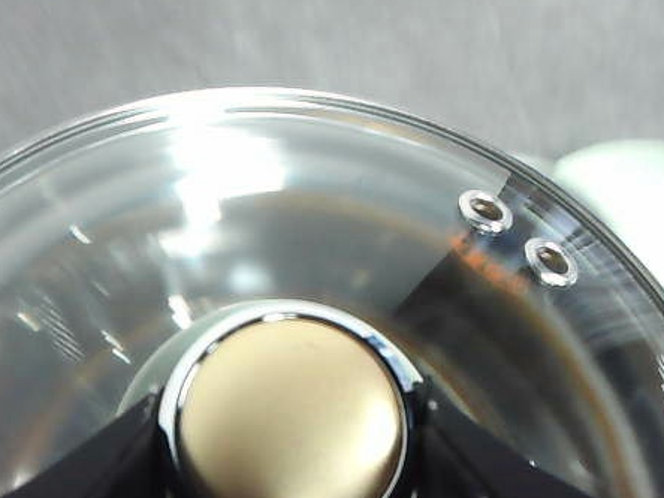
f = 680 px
From the viewpoint of this photo, the spot at (199, 240) is 0.188 m away.
From the viewpoint of this photo, the spot at (537, 380) is 0.175 m away.
From the viewpoint of this photo, the spot at (184, 295) is 0.184 m away.
From the viewpoint of this photo, the spot at (45, 228) is 0.177 m away.
From the viewpoint of this photo, the spot at (382, 304) is 0.187 m away.
